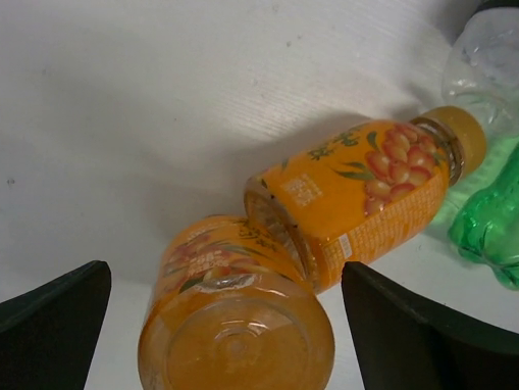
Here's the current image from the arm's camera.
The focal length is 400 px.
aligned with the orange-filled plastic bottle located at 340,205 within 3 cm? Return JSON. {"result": false}
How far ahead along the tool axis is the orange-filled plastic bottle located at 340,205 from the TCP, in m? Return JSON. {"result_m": 0.026}
